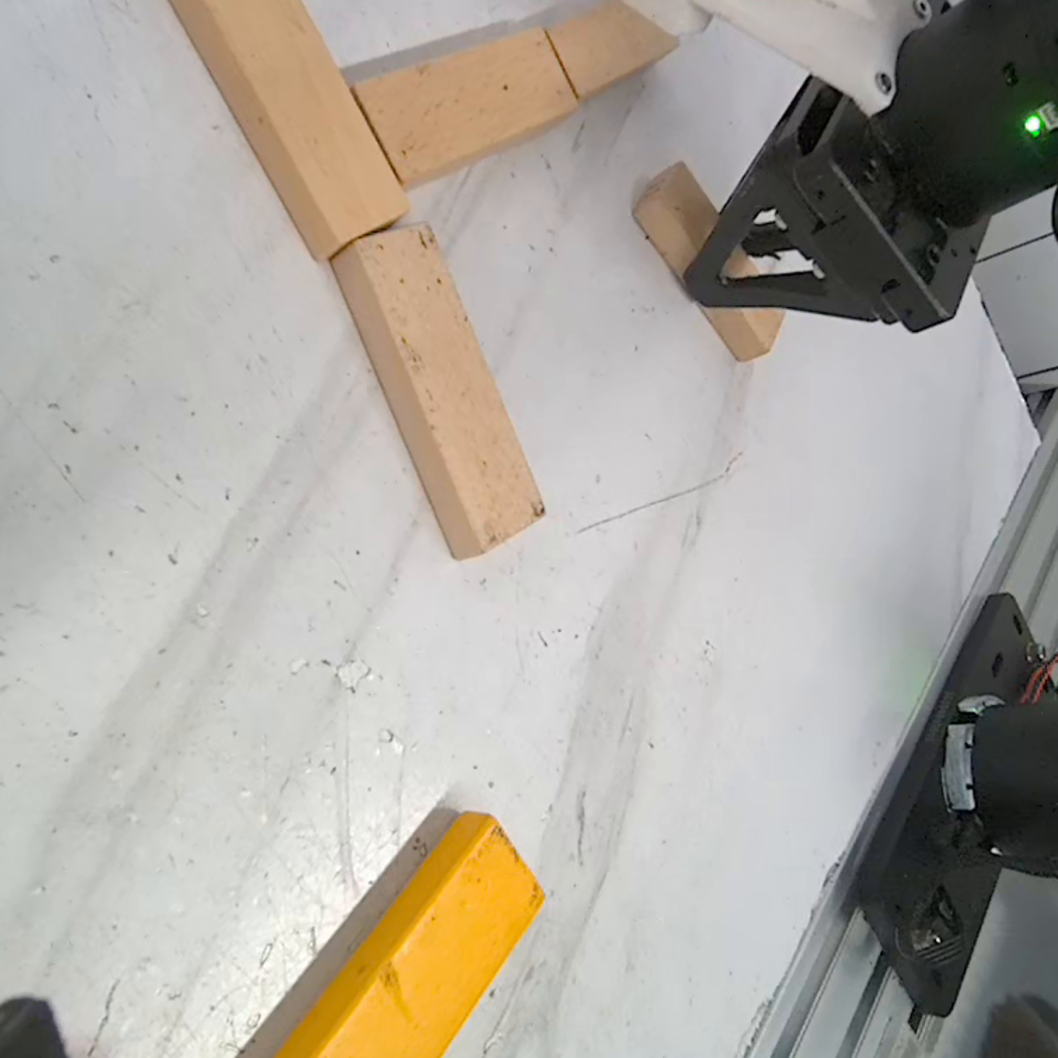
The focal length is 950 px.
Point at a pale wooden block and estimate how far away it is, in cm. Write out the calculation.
Position in the image: (393, 276)
Opposite edges: (375, 234), (503, 540)
Size in the image = √((503 − 375)² + (540 − 234)²) = 332 px
Actual size ≈ 8.9 cm
Depth = focal length × actual size ÷ size in the image = 950 × 8.9 ÷ 332 = 25.5 cm
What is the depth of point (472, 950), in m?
0.241
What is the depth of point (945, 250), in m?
0.286
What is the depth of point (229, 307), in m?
0.246
